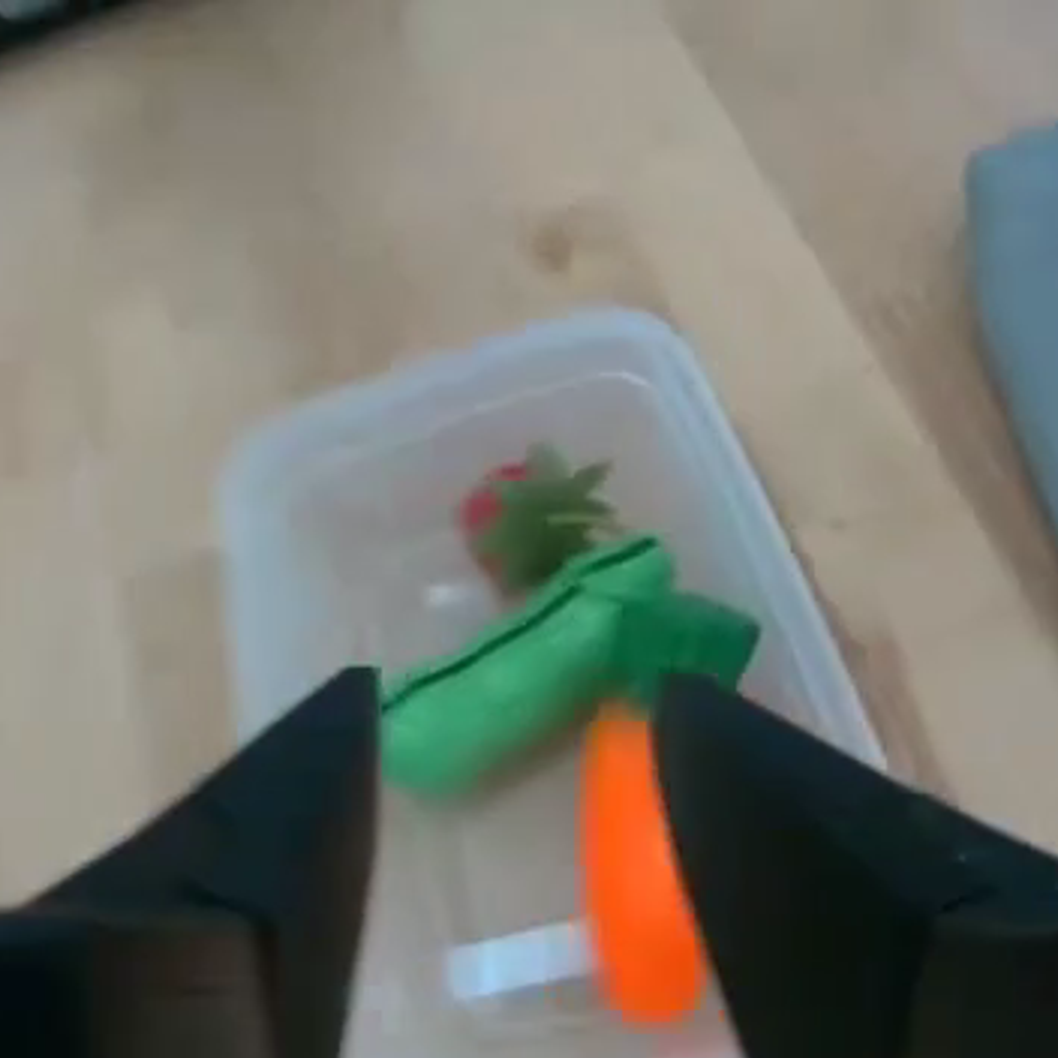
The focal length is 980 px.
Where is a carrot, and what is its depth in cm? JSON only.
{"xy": [647, 945], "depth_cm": 20.2}
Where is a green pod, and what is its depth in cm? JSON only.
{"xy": [494, 695], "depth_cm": 22.9}
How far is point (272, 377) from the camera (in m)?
0.328
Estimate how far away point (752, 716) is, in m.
0.091
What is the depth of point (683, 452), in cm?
23.9
